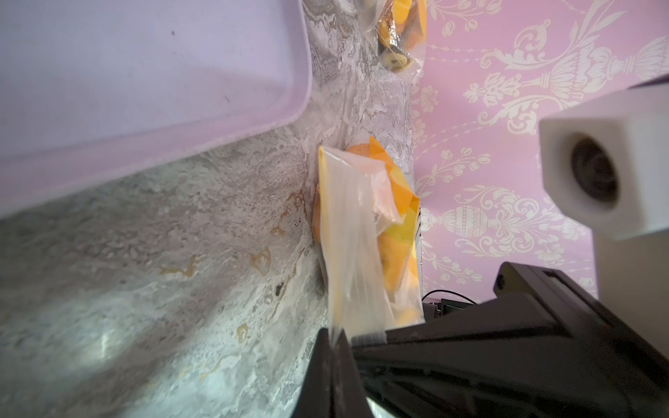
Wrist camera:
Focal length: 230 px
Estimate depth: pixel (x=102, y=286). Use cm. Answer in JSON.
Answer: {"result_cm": 7.2}
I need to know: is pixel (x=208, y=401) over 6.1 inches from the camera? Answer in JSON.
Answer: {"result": false}
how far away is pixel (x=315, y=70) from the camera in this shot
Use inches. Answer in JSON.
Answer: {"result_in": 6.7}
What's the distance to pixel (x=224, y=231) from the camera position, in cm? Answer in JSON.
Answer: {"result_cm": 10.9}
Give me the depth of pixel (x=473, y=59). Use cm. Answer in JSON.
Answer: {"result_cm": 46.3}
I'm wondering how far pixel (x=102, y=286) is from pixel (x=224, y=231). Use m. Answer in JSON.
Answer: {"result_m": 0.044}
